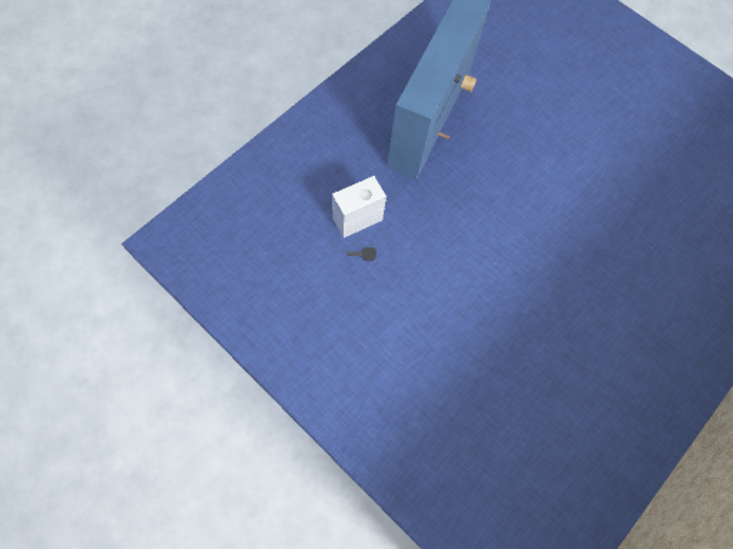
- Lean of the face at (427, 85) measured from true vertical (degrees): 90
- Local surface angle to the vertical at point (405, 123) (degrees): 0
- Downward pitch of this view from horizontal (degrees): 69
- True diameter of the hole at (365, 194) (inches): 0.7
